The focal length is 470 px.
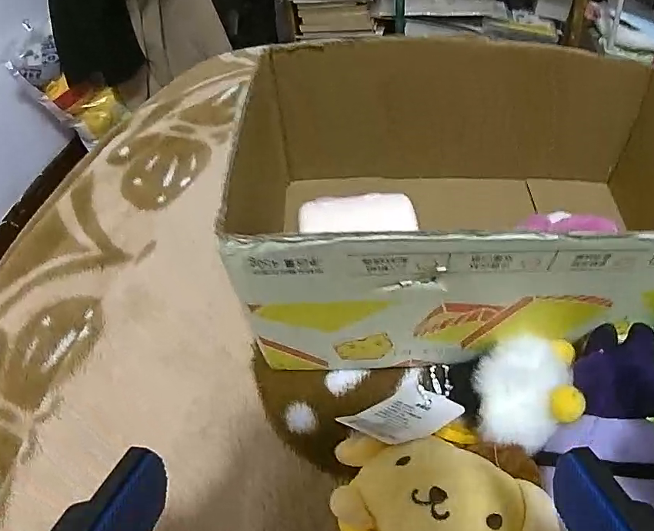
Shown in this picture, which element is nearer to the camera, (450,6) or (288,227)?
(288,227)

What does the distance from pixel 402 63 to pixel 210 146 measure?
20.8 centimetres

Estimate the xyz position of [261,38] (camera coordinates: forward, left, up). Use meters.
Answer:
(1.096, 0.171, 0.574)

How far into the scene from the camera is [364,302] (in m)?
0.19

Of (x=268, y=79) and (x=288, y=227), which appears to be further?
(x=288, y=227)

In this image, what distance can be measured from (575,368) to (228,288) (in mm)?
201

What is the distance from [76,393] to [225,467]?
0.11 metres

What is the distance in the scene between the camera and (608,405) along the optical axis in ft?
0.54

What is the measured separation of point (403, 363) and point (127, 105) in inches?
41.03

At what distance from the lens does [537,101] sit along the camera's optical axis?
0.858ft

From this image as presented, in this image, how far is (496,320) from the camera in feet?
0.65

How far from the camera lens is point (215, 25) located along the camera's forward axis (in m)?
0.98

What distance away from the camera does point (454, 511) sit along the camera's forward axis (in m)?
0.14

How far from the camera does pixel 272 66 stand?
24.8cm

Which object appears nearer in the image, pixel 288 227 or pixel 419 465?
pixel 419 465

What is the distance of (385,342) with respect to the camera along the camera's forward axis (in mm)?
216

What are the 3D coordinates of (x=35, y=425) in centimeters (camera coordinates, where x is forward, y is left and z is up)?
(23.9, 18.2, -9.2)
